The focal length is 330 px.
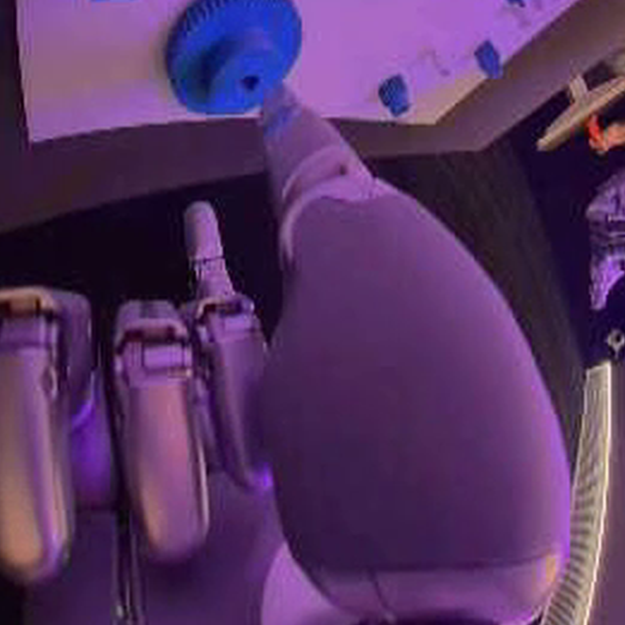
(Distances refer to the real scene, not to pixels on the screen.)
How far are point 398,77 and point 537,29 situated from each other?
178 millimetres

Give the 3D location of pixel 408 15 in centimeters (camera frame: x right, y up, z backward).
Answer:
(5.9, 13.7, -15.1)

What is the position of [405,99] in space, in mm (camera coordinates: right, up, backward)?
(72, 127, -216)

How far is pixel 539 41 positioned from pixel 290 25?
12.80 inches

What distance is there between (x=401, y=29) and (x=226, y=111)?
0.391ft

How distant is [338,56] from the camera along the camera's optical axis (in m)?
0.163

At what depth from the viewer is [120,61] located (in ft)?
0.317

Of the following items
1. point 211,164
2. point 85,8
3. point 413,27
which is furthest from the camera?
point 211,164

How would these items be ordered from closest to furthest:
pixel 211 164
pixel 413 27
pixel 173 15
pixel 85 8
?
1. pixel 85 8
2. pixel 173 15
3. pixel 413 27
4. pixel 211 164

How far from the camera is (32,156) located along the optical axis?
0.364 feet

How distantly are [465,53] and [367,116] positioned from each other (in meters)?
0.099

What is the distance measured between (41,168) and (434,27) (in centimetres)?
24.7

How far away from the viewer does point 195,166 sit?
0.207 meters

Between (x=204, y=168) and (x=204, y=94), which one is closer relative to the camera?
(x=204, y=94)

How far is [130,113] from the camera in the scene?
12.6cm

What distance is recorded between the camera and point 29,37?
6.4cm

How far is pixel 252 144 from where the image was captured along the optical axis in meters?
0.224

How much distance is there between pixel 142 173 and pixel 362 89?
0.528 ft

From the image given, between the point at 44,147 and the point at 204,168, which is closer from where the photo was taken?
the point at 44,147

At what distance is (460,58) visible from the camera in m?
0.226

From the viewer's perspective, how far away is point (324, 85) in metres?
0.185

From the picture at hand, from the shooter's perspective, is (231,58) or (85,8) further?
(231,58)

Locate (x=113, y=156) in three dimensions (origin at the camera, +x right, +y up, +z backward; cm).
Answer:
(-11.0, 6.7, -14.9)
